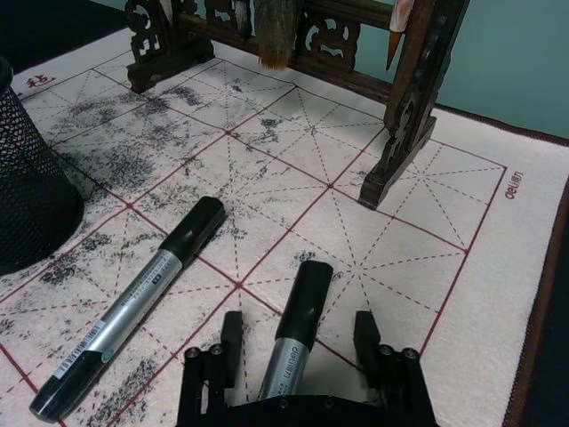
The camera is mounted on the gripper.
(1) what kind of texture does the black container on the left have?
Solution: it has a mesh texture full of tiny holes.
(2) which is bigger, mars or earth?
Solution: earth is bigger, with about twice the diameter of mars.
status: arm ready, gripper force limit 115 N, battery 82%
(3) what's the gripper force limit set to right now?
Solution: 115 N
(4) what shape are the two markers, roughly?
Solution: long and cylindrical
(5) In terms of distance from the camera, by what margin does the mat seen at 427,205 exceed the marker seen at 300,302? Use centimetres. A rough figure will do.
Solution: The extra depth of the mat seen at 427,205 over the marker seen at 300,302 is 7 centimetres.
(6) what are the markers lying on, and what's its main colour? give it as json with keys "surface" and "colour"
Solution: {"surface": "mat", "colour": "white"}
